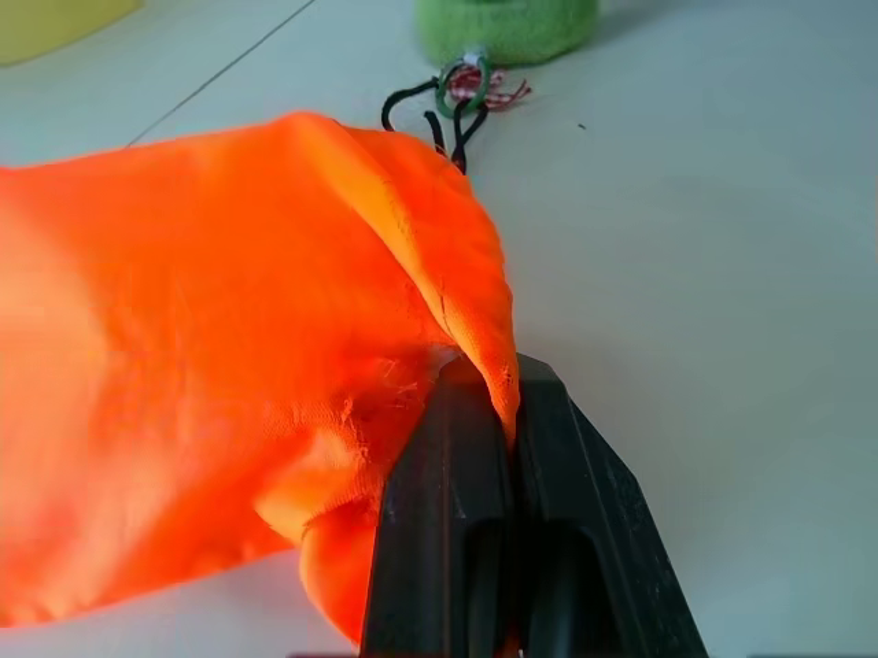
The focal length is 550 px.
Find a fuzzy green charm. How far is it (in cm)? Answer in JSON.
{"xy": [516, 30], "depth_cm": 19.5}
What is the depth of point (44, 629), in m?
0.118
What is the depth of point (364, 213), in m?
0.097
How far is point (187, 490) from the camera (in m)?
0.099
